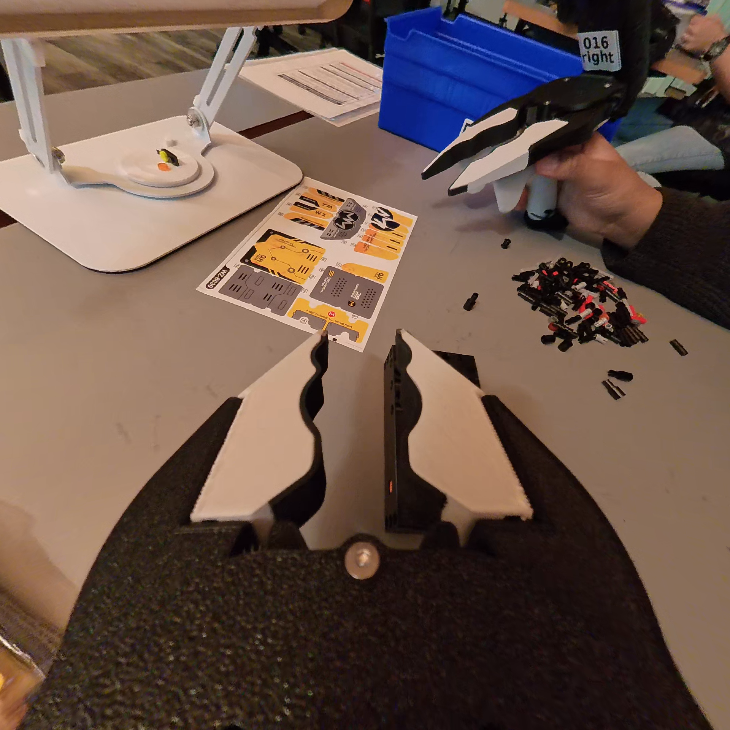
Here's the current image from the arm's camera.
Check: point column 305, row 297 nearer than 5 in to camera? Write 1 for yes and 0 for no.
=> 0
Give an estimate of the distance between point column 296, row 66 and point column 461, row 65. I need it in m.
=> Approx. 0.309 m.
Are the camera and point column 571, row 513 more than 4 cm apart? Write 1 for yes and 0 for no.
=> 1
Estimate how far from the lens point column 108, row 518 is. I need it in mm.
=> Approx. 141 mm.
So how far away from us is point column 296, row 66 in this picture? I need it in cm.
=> Approx. 50.0 cm.
